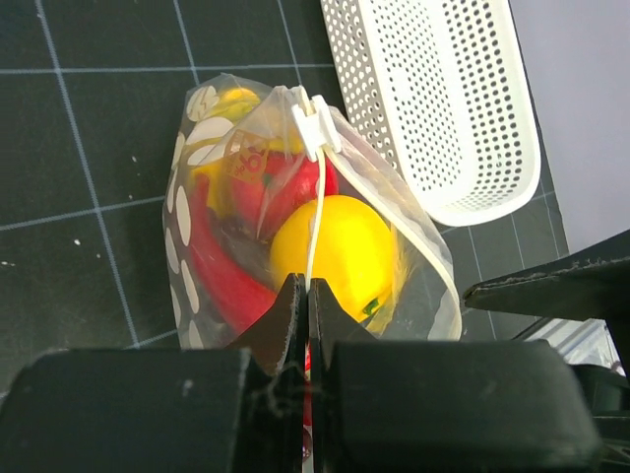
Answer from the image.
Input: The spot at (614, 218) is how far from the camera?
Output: 0.63 meters
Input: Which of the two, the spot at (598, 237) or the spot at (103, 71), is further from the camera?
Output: the spot at (598, 237)
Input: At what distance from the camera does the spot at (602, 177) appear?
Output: 0.63 meters
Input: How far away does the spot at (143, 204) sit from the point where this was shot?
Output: 0.31 meters
